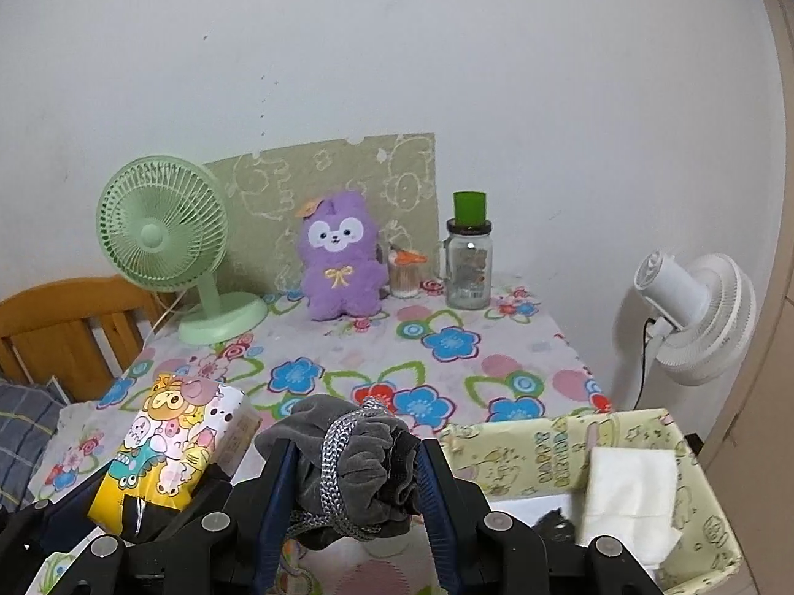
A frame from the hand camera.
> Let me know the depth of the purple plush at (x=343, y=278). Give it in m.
0.595 metres
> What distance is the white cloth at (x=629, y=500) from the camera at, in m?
0.203 metres
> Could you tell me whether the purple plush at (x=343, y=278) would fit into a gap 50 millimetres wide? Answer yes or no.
No
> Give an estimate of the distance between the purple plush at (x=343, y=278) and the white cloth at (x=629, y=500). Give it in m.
0.500 metres
